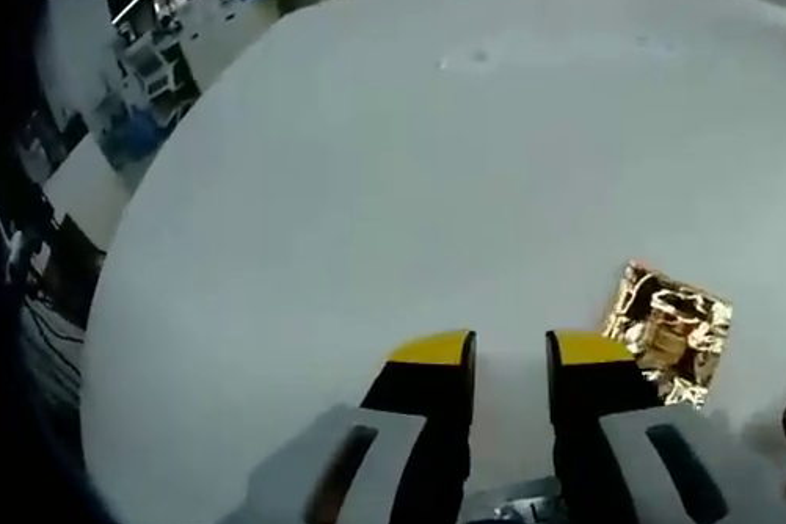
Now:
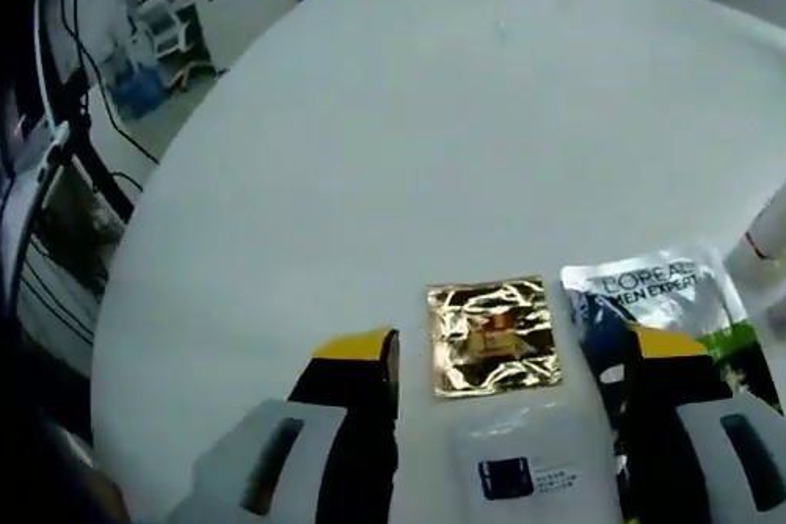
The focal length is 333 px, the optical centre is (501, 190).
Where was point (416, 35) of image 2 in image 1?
[345, 78]
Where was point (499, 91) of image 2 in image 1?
[421, 160]
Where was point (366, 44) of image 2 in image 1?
[290, 99]
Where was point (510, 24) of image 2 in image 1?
[460, 46]
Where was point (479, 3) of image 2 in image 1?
[430, 22]
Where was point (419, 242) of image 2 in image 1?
[300, 413]
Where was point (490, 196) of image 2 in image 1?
[382, 353]
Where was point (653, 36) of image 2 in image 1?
[646, 37]
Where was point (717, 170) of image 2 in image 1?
[742, 251]
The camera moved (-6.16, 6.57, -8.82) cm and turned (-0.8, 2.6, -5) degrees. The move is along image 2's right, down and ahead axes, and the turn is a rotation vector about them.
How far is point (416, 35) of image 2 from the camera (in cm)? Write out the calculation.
Match in image 1: (345, 78)
Lens distortion: too large to triangulate
Estimated depth ≈ 40.5 cm
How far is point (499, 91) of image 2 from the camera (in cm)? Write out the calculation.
Match in image 1: (421, 160)
Lens distortion: small
Without the rotation = (421, 160) rotated by (0.8, -2.6, 5) degrees = (408, 147)
Parallax in x = 408 - 499 = -91 px
Pixels from centre = 408 - 501 = -93 px
Depth = (focal length × move right - pixels from centre × move ahead) / parallax = (333 × (-6.16) - (-93) × (-8.82)) / (-91) = (-2051.28 - 820.26) / (-91) = -2871.54 / (-91) = 31.6 cm
